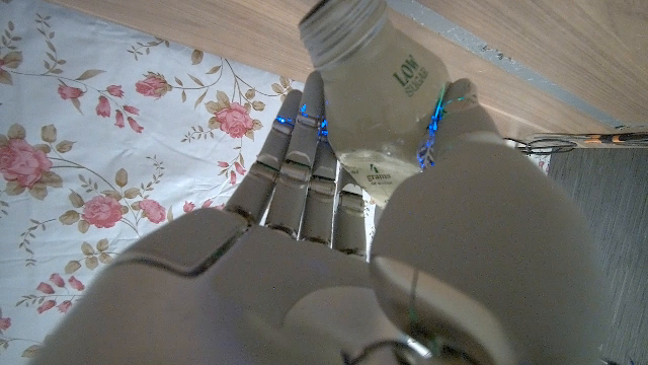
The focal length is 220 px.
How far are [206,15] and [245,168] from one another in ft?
0.680

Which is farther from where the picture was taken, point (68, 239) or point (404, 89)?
point (68, 239)

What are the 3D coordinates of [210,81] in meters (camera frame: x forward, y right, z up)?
(0.363, -0.178, 0.159)

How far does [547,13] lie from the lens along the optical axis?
168mm

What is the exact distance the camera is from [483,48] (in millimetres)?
218

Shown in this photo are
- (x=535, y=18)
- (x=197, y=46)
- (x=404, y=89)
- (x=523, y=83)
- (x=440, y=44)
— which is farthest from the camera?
(x=197, y=46)

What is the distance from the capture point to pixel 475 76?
0.271 meters

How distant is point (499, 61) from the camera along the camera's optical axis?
0.773ft

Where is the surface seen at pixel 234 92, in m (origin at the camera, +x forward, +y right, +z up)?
(0.377, -0.144, 0.148)

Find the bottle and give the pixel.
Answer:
(390,113)

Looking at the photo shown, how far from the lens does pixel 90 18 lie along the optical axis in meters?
0.304

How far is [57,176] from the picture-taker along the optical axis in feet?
1.059

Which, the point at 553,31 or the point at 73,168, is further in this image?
the point at 73,168

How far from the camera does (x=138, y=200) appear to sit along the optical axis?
0.361 metres

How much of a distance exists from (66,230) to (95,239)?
3.6 cm

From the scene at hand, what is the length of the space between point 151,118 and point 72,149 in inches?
4.31

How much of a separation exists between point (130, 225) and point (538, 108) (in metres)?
0.660

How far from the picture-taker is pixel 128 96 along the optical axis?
334mm
